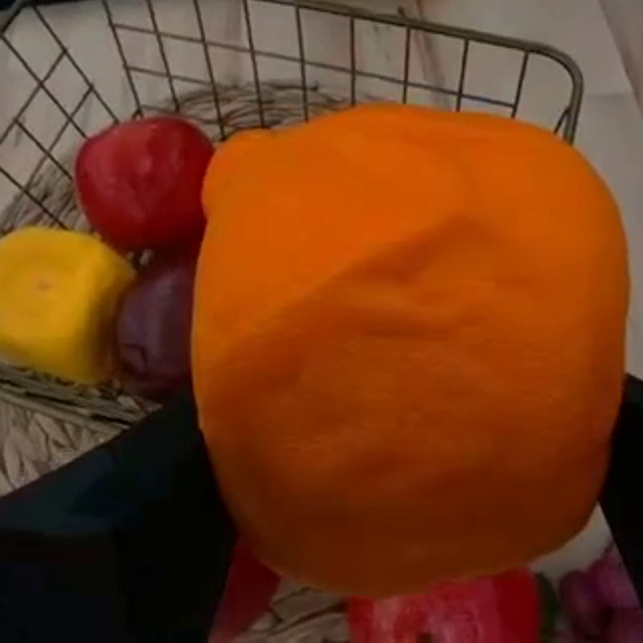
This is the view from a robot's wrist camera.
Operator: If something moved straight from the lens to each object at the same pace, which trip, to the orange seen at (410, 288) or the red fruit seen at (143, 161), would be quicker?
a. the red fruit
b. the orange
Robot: b.
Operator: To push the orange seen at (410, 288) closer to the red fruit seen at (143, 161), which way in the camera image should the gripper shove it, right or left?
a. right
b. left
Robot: b.
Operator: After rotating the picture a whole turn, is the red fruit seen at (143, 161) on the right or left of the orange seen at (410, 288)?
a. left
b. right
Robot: a.
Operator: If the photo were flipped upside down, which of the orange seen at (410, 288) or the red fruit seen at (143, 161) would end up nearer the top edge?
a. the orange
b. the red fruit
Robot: a.
